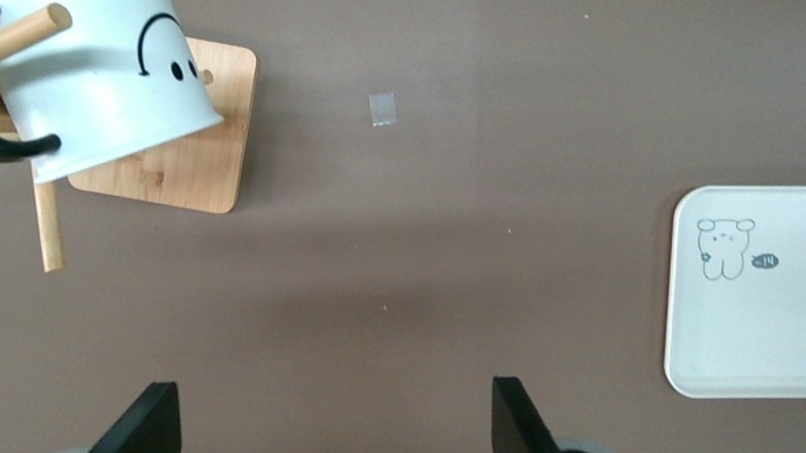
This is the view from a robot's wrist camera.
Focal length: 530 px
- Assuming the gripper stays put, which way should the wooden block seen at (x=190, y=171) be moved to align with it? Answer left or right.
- Right
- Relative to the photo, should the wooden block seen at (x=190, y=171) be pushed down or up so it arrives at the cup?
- Up
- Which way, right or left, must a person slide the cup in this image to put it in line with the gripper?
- Right
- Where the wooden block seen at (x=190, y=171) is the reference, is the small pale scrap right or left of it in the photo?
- Right
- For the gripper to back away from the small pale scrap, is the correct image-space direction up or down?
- Down
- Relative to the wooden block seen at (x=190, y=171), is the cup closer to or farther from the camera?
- Closer
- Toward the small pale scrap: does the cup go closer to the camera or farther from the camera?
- Farther
